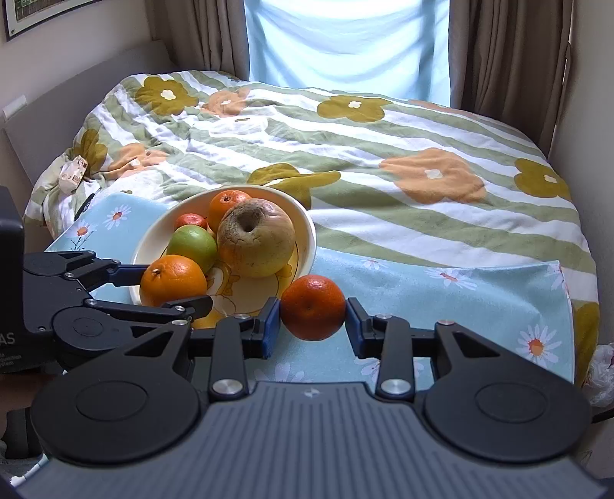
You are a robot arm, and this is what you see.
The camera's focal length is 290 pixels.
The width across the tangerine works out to 3.3 cm.
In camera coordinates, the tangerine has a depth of 12.9 cm.
